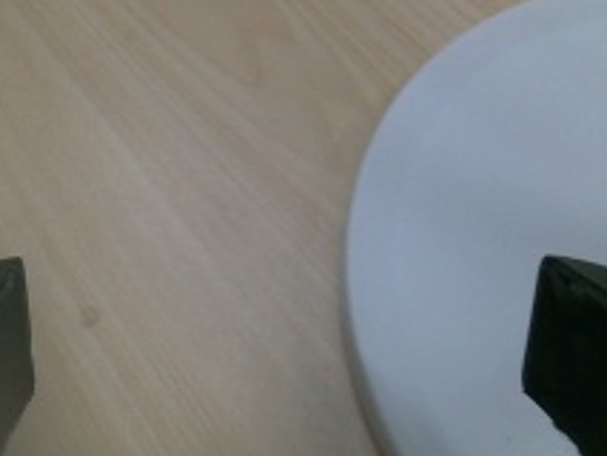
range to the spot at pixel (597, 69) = 20 cm
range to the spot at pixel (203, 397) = 16 cm
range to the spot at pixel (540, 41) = 21 cm
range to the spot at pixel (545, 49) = 21 cm
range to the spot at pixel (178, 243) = 18 cm
